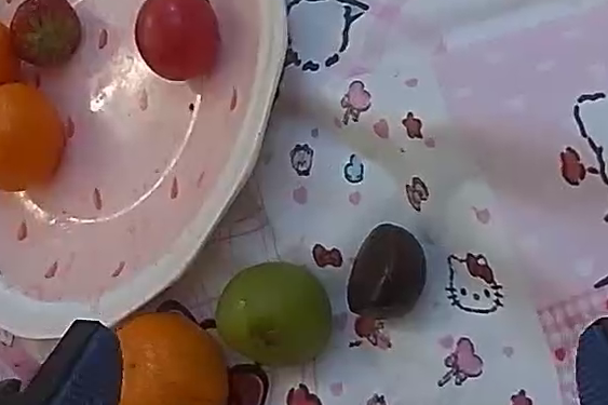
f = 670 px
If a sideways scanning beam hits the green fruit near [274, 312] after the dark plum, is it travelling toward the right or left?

left

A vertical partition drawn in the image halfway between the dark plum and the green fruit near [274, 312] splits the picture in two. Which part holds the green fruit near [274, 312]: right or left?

left

